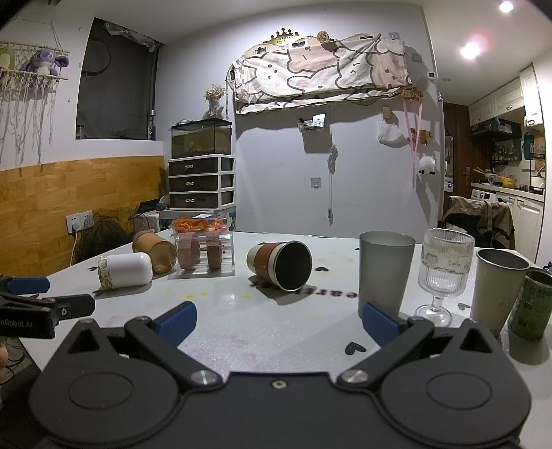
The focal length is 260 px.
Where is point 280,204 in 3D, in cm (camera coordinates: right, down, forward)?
(-1.1, -18.8, 139.3)

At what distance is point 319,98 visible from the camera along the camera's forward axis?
3.750ft

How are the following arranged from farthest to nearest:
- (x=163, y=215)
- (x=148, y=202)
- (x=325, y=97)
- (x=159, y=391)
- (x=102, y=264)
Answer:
(x=148, y=202)
(x=163, y=215)
(x=325, y=97)
(x=102, y=264)
(x=159, y=391)

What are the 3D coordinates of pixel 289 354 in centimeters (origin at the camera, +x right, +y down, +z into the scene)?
(0.8, 12.7, 26.6)

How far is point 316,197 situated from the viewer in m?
1.323

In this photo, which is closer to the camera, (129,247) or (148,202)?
(129,247)

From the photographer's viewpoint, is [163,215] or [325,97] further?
[163,215]

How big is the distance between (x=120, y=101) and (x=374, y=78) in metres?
1.471

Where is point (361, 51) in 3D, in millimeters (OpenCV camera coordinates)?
(403, -963, 1013)

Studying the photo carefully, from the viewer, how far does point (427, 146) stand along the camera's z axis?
3.475ft

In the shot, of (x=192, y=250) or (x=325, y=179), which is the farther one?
(x=325, y=179)

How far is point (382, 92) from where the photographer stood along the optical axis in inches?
40.95

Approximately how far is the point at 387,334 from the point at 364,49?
55.69 inches

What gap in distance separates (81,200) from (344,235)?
1.386 meters

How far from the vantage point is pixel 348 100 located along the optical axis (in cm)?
110.6

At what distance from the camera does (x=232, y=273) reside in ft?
1.626

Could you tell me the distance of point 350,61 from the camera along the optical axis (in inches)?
41.10

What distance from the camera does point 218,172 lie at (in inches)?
49.09

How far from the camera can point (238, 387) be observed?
0.173 feet

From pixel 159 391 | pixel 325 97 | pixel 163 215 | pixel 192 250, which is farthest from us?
pixel 163 215

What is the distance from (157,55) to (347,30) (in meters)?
1.342

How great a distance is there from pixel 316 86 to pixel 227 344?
1254mm

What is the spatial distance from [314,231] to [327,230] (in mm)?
73
